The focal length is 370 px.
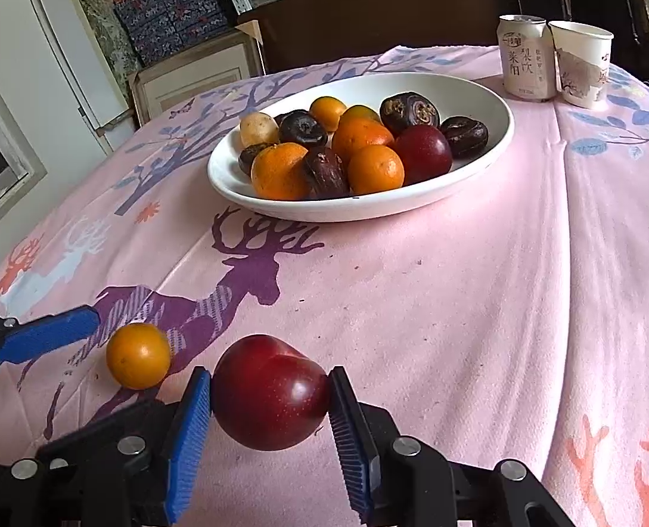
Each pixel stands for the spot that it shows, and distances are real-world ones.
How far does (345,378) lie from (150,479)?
6.7 cm

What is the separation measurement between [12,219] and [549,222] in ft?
4.729

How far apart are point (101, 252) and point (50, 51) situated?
53.04 inches

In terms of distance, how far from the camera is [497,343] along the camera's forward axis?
5.93 inches

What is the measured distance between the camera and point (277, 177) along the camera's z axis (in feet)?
0.778

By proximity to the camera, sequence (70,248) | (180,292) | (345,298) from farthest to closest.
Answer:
(70,248)
(180,292)
(345,298)

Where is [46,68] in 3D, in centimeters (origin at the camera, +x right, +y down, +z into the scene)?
(-103.5, -79.6, 97.0)

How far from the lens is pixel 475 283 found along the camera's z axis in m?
0.180

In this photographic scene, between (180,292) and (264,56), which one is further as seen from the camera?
(264,56)

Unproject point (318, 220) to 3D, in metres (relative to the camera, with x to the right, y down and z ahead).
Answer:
(-0.003, -0.026, 0.225)

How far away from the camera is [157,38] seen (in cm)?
125.6

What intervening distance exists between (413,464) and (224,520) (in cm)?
9.6

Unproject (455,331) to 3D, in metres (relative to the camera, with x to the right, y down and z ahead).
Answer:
(0.062, 0.031, 0.164)

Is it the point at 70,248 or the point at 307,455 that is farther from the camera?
the point at 70,248

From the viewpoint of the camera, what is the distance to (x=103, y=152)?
1298mm

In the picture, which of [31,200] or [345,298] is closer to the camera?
[345,298]

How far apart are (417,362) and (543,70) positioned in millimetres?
342

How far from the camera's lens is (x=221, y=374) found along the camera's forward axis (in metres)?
0.111

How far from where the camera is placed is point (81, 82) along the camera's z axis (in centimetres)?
112.9

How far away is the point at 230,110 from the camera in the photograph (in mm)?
522

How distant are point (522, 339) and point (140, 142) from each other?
62.2 centimetres

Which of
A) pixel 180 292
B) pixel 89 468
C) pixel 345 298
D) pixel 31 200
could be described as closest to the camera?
pixel 89 468

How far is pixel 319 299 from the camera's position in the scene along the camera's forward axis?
200 millimetres
